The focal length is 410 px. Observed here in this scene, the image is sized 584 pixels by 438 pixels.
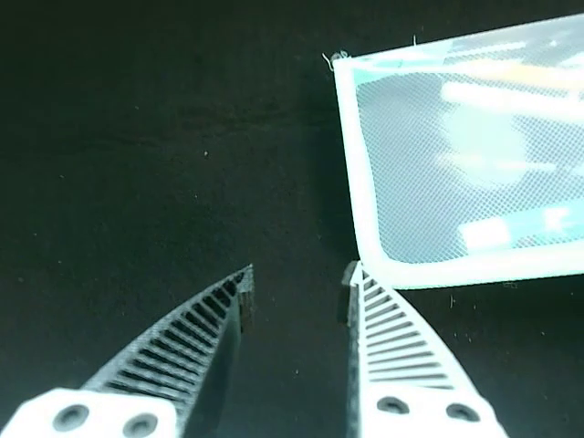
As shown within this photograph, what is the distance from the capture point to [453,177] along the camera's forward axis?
0.229 metres

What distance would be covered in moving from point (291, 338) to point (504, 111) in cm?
17.4

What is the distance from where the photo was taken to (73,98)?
291 millimetres

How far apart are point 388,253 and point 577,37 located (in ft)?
0.515

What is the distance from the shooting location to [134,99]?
0.922ft

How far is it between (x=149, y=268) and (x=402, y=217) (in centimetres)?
15.9

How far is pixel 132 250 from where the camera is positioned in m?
0.266

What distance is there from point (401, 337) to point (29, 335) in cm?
26.9

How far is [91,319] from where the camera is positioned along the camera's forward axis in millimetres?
265

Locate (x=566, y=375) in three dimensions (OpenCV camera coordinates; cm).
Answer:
(13.9, 7.9, 20.7)

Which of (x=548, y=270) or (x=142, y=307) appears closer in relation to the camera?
(x=548, y=270)

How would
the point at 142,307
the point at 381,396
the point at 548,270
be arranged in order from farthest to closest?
the point at 142,307, the point at 548,270, the point at 381,396

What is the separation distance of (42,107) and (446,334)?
307 millimetres

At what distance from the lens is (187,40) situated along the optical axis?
279 millimetres

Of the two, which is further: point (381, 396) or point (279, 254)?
point (279, 254)

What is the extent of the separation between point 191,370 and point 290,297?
6.02 inches

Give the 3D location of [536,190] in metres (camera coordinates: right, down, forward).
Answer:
(0.129, -0.015, 0.219)

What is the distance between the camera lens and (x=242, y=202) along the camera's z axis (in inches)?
10.07

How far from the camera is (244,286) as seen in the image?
12.7 centimetres

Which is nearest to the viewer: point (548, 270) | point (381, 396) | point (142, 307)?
point (381, 396)

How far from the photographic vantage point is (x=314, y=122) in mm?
253

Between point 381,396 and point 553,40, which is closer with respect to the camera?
point 381,396

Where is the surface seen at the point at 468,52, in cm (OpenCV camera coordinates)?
(10.2, -9.6, 23.8)
